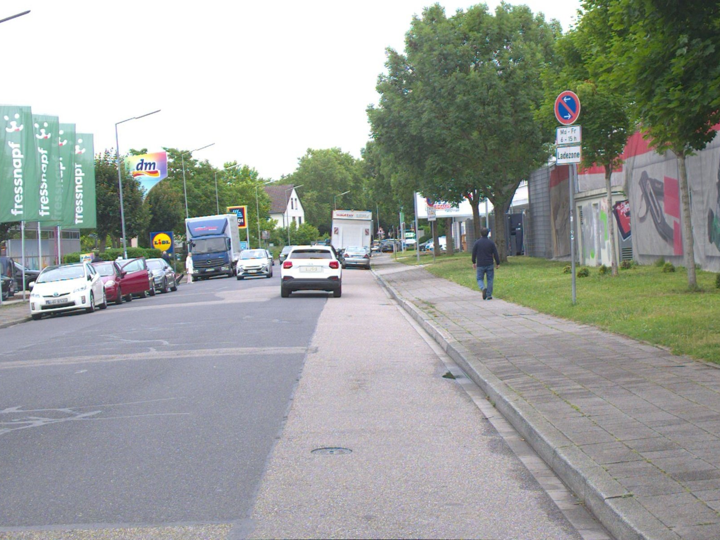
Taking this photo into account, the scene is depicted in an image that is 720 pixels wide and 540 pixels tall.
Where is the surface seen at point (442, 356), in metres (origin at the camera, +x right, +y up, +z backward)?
(1.11, -1.16, -20.82)

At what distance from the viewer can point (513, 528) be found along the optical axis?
8.38 m

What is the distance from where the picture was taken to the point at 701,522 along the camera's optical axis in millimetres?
7577

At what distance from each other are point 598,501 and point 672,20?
9.32 metres

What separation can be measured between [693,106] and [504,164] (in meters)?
41.5

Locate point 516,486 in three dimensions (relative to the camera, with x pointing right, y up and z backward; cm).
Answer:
(99, -136, -974)

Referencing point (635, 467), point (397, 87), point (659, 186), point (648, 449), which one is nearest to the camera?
point (635, 467)

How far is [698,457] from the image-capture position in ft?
31.4

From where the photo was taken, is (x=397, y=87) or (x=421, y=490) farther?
(x=397, y=87)

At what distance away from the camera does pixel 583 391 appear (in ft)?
45.6

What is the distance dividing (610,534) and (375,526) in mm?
1252

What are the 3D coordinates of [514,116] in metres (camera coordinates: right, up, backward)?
(6.12, 6.04, -61.06)

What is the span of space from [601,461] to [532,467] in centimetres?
102

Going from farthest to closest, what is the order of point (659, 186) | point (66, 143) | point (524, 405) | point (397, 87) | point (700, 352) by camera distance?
point (397, 87)
point (66, 143)
point (659, 186)
point (700, 352)
point (524, 405)

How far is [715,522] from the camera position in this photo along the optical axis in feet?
25.0

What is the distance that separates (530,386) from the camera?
48.7 ft

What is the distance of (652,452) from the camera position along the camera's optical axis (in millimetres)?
9850

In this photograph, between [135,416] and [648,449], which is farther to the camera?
[135,416]

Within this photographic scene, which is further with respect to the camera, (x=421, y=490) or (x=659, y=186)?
(x=659, y=186)

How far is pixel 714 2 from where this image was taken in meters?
16.5

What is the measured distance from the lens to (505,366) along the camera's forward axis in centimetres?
1720

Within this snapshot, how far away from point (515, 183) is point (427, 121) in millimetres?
5842

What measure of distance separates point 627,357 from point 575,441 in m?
6.37
